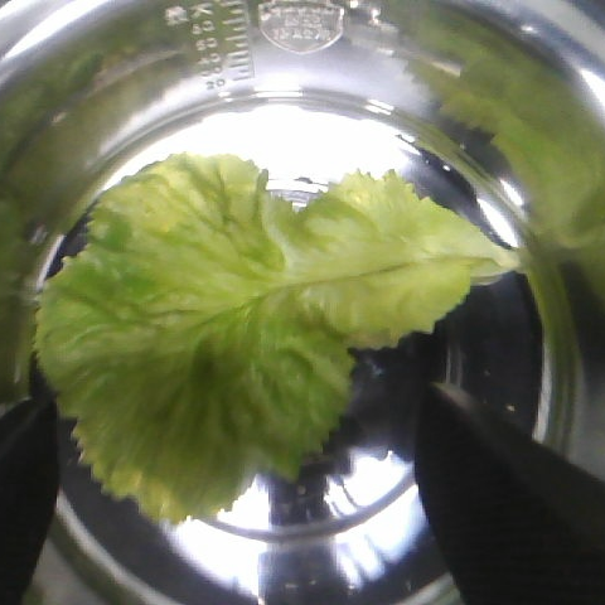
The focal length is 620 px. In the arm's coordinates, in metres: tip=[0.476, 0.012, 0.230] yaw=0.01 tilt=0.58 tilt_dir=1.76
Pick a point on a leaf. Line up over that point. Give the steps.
Leaf: at (195, 333)
Spot straight below the gripper: (257, 416)
Offset right in the image ~ -0.023 m
Offset up in the image ~ 0.028 m
Image right, in the arm's axes = (cos(yaw), sin(yaw)) = (cos(0.01), sin(0.01)) = (1.000, 0.010)
Image up, in the arm's axes = (-sin(yaw), cos(yaw)) = (-0.010, 1.000)
Move = offset right * image right + offset up * image up = -0.023 * (1.000, 0.010) + 0.028 * (-0.010, 1.000) = (-0.023, 0.028) m
Target = tip + move = (0.476, 0.012) + (-0.023, 0.028) = (0.453, 0.040) m
Length of the move = sqrt((-0.023)**2 + 0.028**2) = 0.036 m
Lined up already (within 0.02 m)? 0.036 >= 0.02, so no
